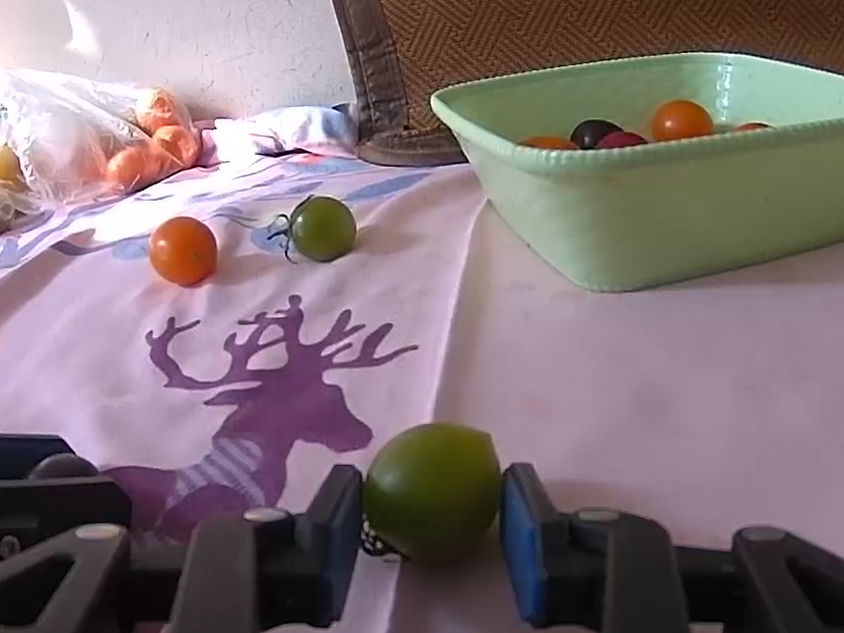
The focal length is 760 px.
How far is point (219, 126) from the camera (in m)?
0.553
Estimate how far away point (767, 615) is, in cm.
6.8
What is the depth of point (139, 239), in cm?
38.8
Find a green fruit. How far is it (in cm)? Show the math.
Pixel: (435, 479)
Edges: (432, 423), (432, 564)
Apparent span = 564 - 423 = 141 px
Physical span ≈ 2.7 cm
Distance from the camera = focal length · physical span / apparent span = 760 · 2.7 / 141 = 14.6 cm
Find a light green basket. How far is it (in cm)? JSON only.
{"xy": [662, 212], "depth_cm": 22.7}
